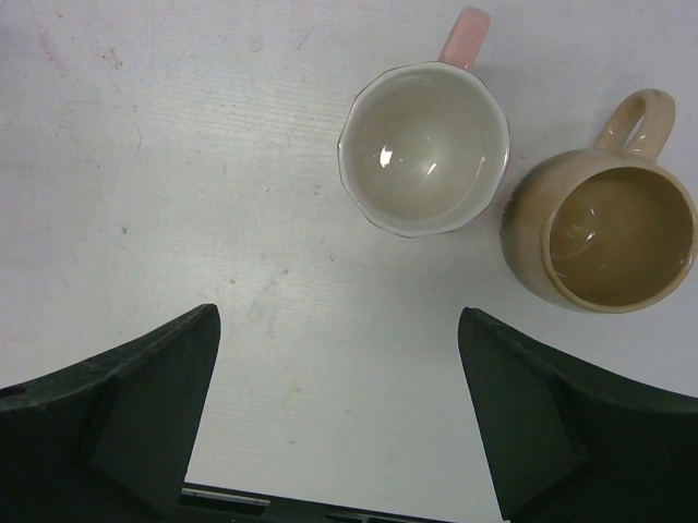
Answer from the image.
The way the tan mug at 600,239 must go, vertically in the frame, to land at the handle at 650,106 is up.
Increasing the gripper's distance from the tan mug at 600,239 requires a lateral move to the left.
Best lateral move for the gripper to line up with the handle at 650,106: right.
